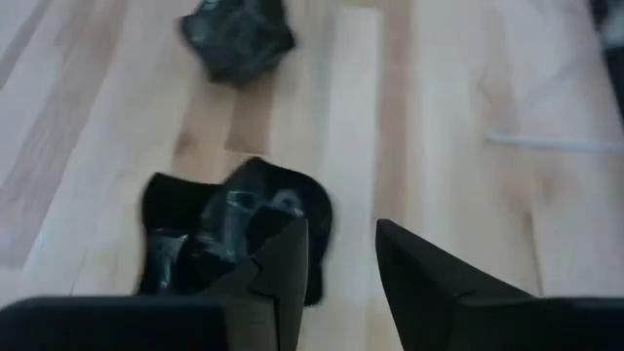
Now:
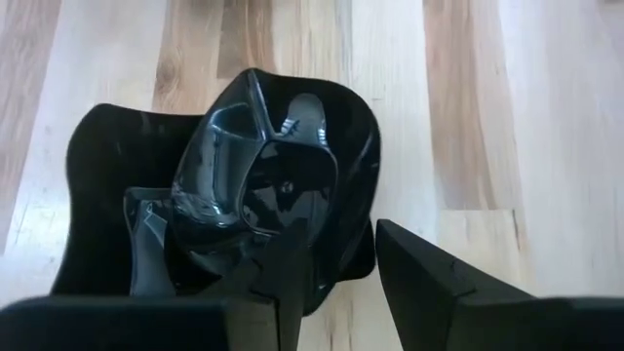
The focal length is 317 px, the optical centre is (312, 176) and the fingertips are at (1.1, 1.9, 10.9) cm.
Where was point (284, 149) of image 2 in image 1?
[276, 214]
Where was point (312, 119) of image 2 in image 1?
[292, 198]
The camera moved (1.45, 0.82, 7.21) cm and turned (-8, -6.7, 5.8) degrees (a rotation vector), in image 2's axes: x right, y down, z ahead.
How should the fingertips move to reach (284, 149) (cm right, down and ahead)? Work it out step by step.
Match in image 1: (276, 214)
Lens distortion: small
Corrected for the turn = (276, 214) rotated by (8, 6.7, -5.8) degrees = (315, 171)
Parallax in x = 315 − 284 = 31 px
Pixels from centre = 315 − 312 = 3 px
Depth = (focal length × move right − pixels from centre × move ahead) ÷ parallax = (317 × 1.45 − 3 × 7.21) ÷ 31 = (459.65 − 21.63) ÷ 31 = 438.02 ÷ 31 = 14.1 cm
Right of the camera = (x − centre x) × depth ÷ focal length = (284 − 312) × 14.1 ÷ 317 = -1.2 cm
Down from the camera = (y − centre y) × depth ÷ focal length = (149 − 176) × 14.1 ÷ 317 = -1.2 cm
Offset = (right, down, depth) − fingertips = (-1.2, -1.2, 14.1) − (1.1, 1.9, 10.9) = (-2.3, -3.1, 3.2) cm
If I closed now, would that point be between the fingertips? no
